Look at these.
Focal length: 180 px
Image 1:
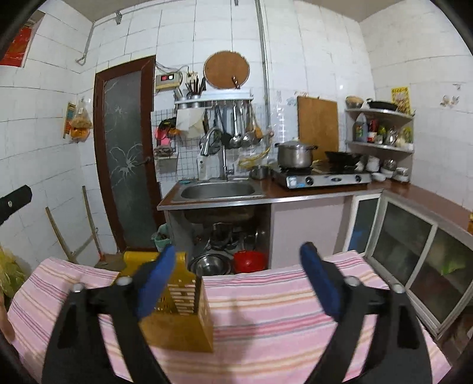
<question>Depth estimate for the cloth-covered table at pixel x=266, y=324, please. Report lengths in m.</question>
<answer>0.27 metres</answer>
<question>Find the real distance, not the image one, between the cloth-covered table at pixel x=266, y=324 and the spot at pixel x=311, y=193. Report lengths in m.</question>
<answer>0.87 metres</answer>
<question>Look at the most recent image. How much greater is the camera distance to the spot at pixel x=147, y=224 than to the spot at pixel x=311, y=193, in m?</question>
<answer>0.56 metres</answer>
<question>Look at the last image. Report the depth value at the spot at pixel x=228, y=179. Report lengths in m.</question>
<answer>1.39 metres</answer>
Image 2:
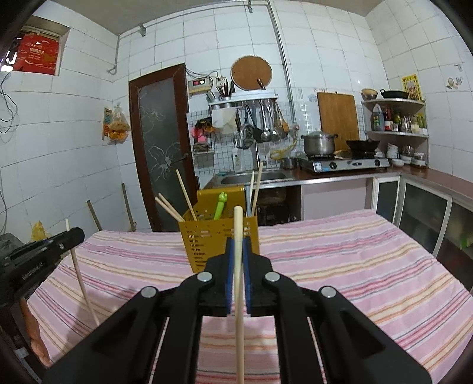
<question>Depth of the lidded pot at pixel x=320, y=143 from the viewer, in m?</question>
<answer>1.16 metres</answer>
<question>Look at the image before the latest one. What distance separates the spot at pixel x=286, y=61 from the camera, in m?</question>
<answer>1.25 metres</answer>
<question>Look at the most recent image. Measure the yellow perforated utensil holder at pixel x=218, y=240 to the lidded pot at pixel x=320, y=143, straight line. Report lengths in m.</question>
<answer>1.11 metres</answer>
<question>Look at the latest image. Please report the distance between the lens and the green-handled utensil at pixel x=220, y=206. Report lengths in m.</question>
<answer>0.38 metres</answer>
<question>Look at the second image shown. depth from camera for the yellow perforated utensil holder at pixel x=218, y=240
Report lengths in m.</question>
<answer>0.34 metres</answer>
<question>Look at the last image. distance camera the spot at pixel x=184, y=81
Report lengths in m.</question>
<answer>1.42 metres</answer>
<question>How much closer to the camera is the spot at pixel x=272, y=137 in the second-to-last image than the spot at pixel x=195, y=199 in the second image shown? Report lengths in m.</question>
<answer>0.34 metres</answer>
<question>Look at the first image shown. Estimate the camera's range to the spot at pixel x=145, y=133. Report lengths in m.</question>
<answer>1.32 metres</answer>
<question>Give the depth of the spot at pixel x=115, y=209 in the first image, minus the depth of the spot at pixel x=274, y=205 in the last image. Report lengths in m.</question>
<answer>0.27 metres</answer>
